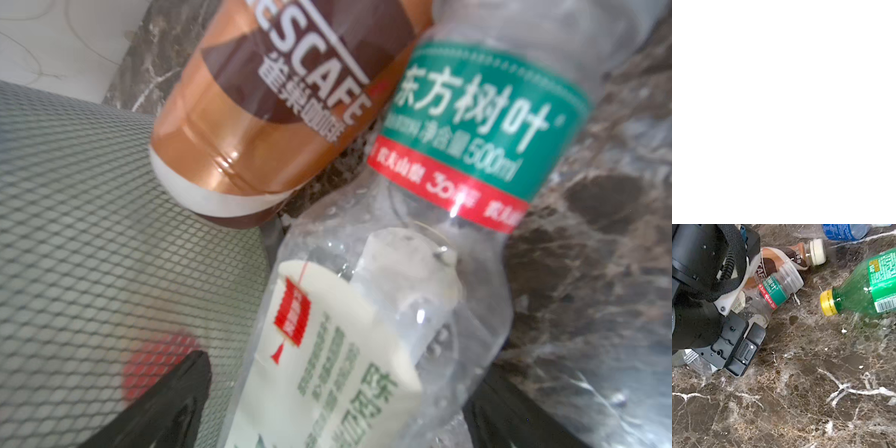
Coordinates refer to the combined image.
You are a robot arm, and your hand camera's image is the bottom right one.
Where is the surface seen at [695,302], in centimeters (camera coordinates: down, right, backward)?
(-2.8, -8.6, -27.8)

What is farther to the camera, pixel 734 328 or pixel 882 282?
pixel 734 328

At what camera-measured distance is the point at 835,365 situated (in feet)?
1.163

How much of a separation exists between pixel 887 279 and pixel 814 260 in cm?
14.8

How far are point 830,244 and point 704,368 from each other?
10.62 inches

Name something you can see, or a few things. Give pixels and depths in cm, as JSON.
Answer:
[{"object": "brown bottle", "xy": [797, 254], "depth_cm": 43.8}]

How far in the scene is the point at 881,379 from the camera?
1.040ft

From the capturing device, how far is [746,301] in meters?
0.410

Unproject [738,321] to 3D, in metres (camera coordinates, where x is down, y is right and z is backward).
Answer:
(-0.014, -0.054, -0.337)

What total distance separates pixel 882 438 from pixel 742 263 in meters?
0.213

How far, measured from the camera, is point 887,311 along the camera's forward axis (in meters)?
0.335

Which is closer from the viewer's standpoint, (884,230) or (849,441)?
(849,441)

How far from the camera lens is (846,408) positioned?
318 millimetres

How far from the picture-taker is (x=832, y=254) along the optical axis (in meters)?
0.458

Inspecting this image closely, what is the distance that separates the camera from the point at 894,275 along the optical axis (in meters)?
0.310

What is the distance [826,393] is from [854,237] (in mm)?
212

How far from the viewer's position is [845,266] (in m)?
0.432

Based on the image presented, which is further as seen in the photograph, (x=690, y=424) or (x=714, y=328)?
(x=690, y=424)
